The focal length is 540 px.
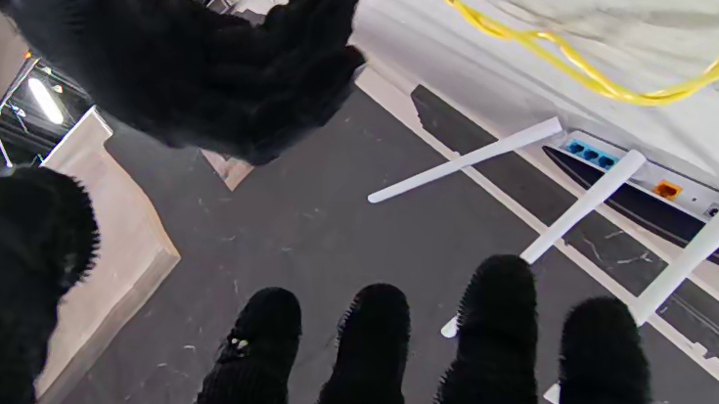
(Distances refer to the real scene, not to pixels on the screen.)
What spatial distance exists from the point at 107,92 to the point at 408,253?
23.01 inches

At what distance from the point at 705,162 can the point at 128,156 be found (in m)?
1.05

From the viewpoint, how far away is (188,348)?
0.88 meters

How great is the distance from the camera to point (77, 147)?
1.21 meters

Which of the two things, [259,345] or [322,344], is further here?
[322,344]

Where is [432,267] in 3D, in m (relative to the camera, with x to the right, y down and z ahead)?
(0.095, 0.088, 0.728)

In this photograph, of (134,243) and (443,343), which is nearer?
(443,343)

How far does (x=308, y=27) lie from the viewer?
20.6 centimetres

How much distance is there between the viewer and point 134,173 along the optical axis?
109.9 cm

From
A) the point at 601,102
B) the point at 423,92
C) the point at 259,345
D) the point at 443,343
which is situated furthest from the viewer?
the point at 423,92

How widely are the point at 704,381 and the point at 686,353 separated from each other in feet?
0.10

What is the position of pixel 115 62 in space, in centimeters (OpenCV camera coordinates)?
(-9.4, -5.4, 19.8)

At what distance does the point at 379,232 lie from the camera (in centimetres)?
78.3

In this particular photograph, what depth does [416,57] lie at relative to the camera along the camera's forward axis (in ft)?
2.09

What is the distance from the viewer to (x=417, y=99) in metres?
0.81

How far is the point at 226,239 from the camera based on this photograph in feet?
3.01

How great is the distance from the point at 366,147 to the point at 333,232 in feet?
0.47

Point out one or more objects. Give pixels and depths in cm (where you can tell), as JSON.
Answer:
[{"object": "cable", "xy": [609, 22]}, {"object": "router", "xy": [659, 201], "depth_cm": 44.3}]
